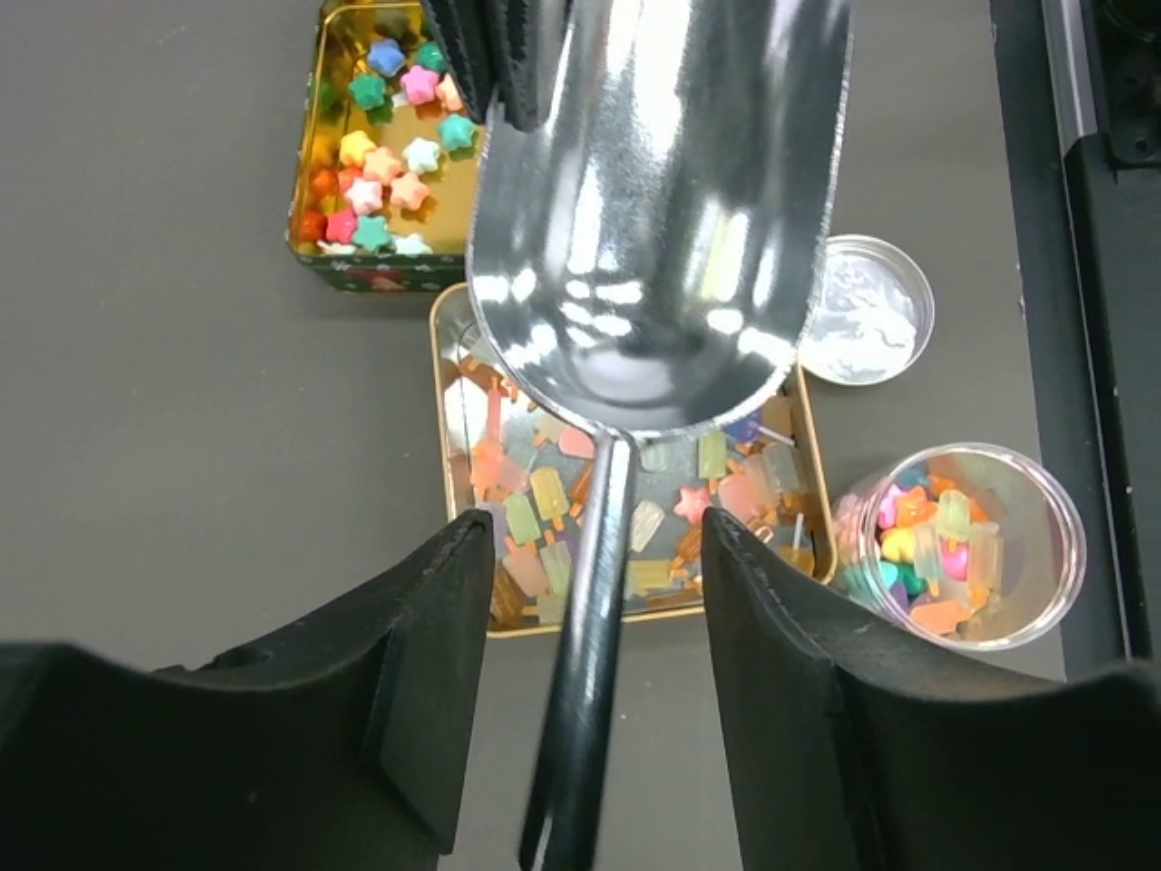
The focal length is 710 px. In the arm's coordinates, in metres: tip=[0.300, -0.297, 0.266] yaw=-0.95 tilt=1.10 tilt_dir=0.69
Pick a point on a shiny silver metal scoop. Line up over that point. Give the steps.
Shiny silver metal scoop: pixel (650, 227)
Where the gripper would land: (664, 569)
Offset right in the picture: about 0.015 m
Offset up in the picture: about 0.049 m
Picture right, in the arm's axes = (cos(yaw), sin(yaw)) = (cos(-0.95), sin(-0.95)) = (0.582, -0.813)
Picture up, in the arm's axes = (-sin(yaw), cos(yaw)) = (0.813, 0.582)
Move = offset right * picture right + offset up * picture up = 0.015 * (0.582, -0.813) + 0.049 * (0.813, 0.582) = (0.049, 0.016) m
Target = tip + move = (0.300, -0.297) + (0.049, 0.016) = (0.349, -0.281) m
Length of the move = sqrt(0.049^2 + 0.016^2) = 0.052 m
Lined up before moving (within 0.02 m)? 0.052 >= 0.02, so no
